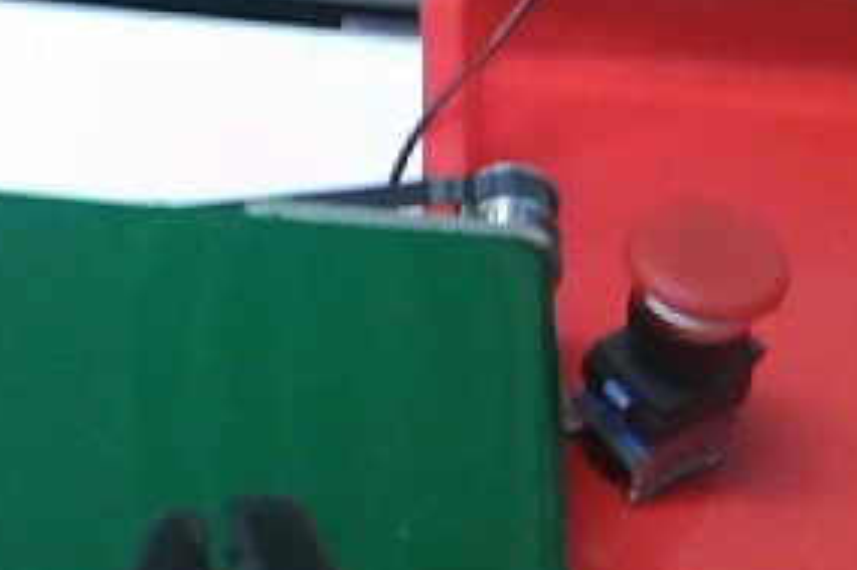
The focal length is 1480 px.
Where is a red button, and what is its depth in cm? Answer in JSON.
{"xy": [707, 260], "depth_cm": 35.7}
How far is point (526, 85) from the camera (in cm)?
51.7
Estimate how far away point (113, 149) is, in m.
0.492
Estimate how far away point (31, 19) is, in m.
0.538
